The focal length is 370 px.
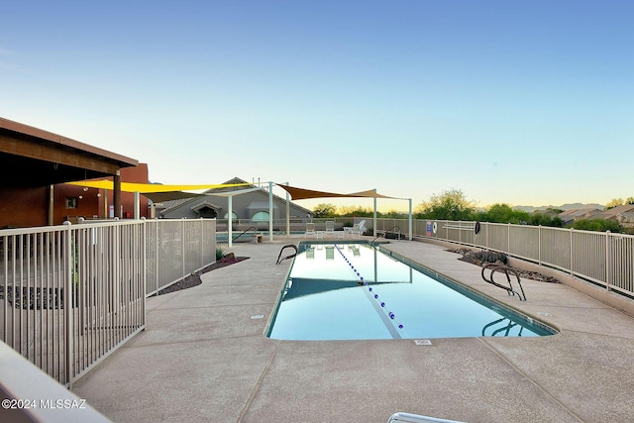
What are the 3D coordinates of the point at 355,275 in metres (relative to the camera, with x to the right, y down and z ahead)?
(1.08, 1.82, 10.48)

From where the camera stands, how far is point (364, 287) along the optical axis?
29.5 ft

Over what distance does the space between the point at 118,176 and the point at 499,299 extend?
381 inches

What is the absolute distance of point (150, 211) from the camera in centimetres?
2538

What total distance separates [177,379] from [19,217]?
12624mm

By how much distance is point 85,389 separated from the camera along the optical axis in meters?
3.12

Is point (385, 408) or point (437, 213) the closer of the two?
point (385, 408)

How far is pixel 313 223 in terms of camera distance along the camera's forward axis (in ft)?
85.7

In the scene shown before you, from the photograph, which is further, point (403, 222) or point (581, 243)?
point (403, 222)

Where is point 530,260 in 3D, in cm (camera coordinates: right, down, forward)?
(550, 125, 955)

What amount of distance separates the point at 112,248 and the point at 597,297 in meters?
7.49

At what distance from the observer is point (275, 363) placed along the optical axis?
366 cm

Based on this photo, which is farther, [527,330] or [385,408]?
[527,330]

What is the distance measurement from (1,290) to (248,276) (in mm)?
6145

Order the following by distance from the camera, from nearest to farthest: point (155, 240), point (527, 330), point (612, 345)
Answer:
point (612, 345)
point (527, 330)
point (155, 240)

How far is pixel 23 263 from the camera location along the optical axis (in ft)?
8.76

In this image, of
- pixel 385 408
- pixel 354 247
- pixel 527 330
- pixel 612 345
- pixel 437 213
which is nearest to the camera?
pixel 385 408

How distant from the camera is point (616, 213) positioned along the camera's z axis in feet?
112

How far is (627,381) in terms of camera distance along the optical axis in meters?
3.26

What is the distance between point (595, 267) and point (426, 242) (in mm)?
11775

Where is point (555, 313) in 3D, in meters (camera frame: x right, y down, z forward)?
(3.52, 1.51, 5.47)

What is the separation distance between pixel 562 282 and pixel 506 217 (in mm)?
19456

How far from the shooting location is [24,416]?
548 millimetres
